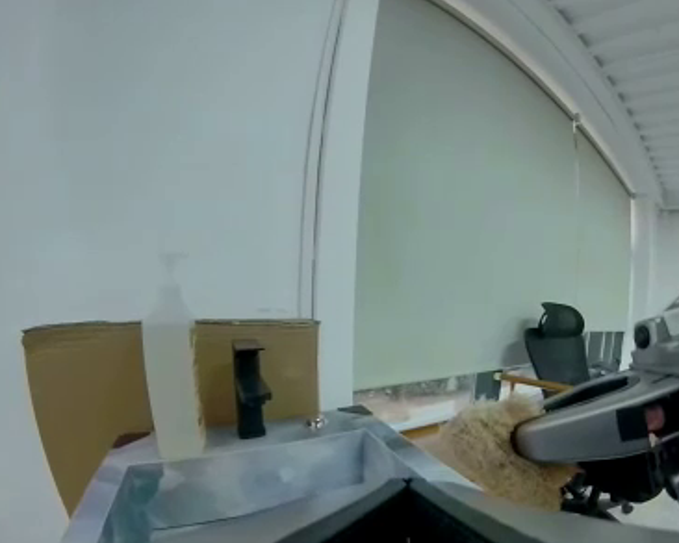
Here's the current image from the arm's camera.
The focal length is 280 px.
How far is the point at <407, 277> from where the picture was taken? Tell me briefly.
Roughly 988 millimetres from the viewpoint.

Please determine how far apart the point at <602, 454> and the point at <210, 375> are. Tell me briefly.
Looks like 603 millimetres.

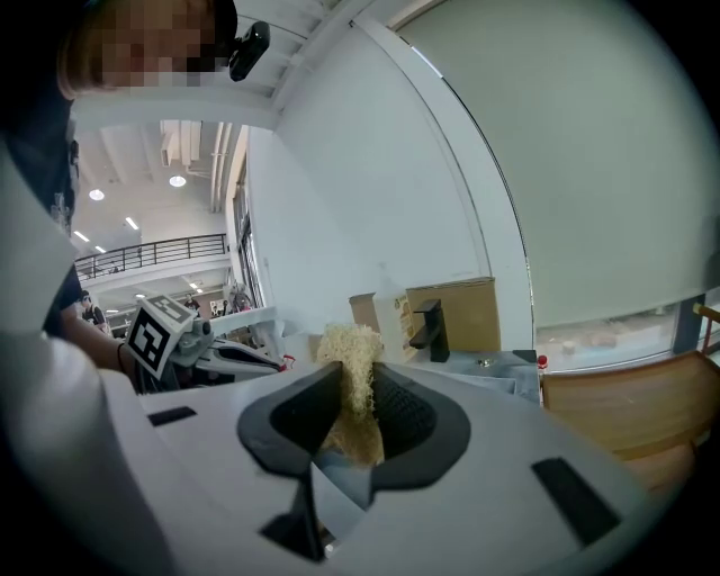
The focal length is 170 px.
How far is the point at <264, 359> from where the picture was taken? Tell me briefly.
Roughly 205 millimetres from the viewpoint.

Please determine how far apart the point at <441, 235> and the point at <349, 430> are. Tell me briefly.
Looks like 542 millimetres.

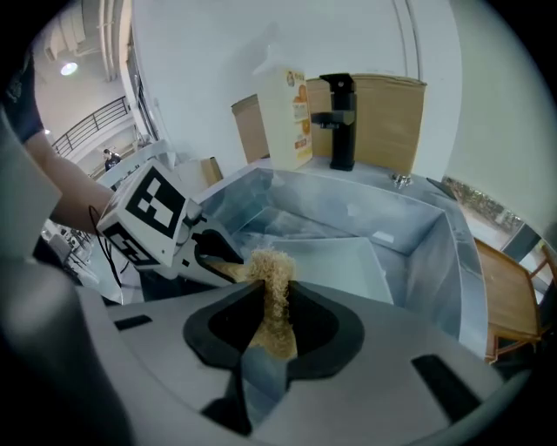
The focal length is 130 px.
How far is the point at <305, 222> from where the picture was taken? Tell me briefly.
Roughly 345 millimetres from the viewpoint.

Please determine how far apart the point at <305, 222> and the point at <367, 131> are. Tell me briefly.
Looks like 272 millimetres.

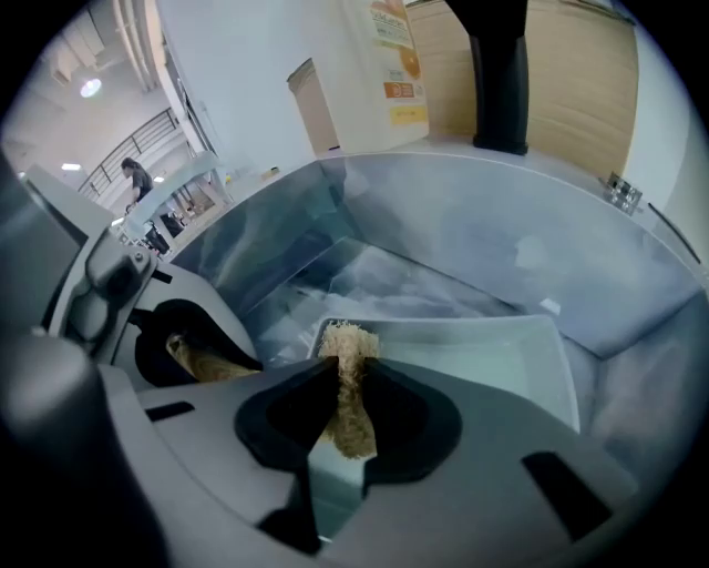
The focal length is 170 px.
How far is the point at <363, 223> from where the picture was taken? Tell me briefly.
Roughly 234 millimetres from the viewpoint.

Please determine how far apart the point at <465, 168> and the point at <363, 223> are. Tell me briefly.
Looks like 154 millimetres.

